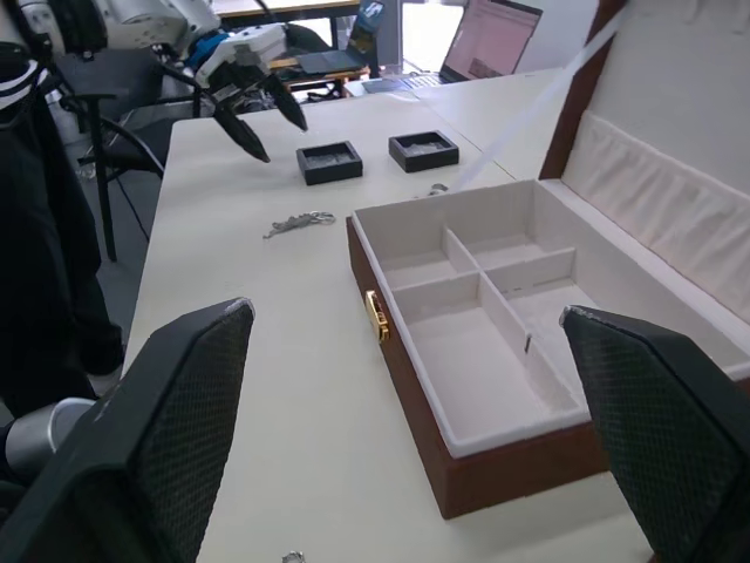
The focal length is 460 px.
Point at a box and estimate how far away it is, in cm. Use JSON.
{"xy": [329, 163], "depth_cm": 54.4}
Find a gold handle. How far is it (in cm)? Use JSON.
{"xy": [373, 307], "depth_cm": 28.0}
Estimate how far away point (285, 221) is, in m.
0.462
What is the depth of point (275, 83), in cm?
54.4
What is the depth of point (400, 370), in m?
0.261
